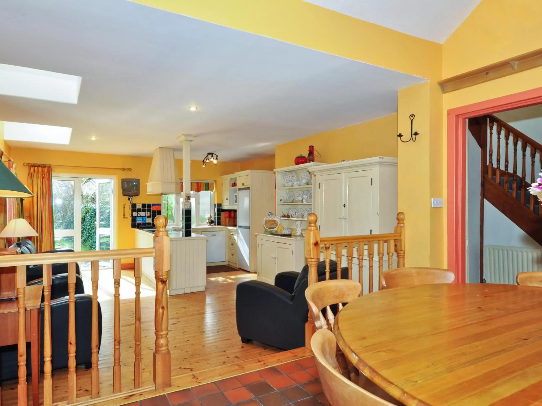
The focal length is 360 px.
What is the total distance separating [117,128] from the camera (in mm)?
5099

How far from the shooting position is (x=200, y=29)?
2.35 meters

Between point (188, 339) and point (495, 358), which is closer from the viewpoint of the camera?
point (495, 358)

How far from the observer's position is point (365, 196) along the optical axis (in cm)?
414

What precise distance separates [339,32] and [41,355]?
3.35 m

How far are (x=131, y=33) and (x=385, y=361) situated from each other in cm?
246

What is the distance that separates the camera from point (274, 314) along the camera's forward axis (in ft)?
10.3

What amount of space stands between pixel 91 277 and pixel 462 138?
323cm

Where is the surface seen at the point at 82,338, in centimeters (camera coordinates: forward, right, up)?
(287, -153, -110)

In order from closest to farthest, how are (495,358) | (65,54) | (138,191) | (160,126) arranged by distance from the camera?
1. (495,358)
2. (65,54)
3. (160,126)
4. (138,191)

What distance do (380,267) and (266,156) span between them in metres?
5.20

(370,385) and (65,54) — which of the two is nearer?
(370,385)

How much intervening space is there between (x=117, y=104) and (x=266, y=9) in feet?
7.43

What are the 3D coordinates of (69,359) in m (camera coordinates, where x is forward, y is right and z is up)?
(1.86, -1.06, -0.82)

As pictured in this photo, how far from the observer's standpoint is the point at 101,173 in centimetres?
743

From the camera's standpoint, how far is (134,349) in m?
2.04

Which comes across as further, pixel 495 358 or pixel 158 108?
pixel 158 108

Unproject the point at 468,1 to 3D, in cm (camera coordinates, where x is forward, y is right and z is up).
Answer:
(301, 166, 170)

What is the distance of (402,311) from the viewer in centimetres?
141

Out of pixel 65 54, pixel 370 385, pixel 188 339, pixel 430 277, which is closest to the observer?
pixel 370 385

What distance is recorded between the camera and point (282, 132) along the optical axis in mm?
5557

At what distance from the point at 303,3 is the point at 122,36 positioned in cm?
130

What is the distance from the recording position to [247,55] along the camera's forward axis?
2731 mm
